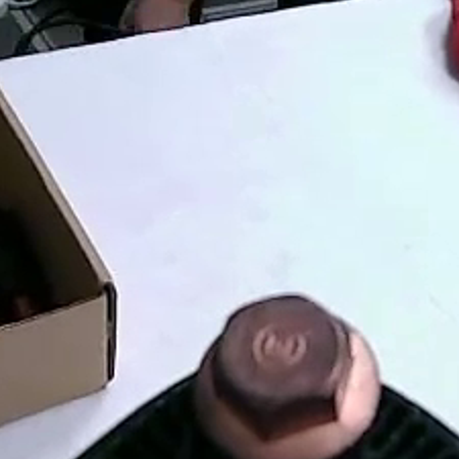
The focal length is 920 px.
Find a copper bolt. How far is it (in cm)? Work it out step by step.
Position in the image: (286, 384)
Edges: (200, 423), (343, 450)
Size in the image = √((343 - 200)² + (450 - 423)²) = 146 px
True size ≈ 1.8 cm
Distance from the camera = focal length · true size / size in the image = 920 · 1.8 / 146 = 11.3 cm
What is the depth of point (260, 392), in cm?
11.2
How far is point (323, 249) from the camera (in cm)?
42.0
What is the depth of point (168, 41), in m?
0.526
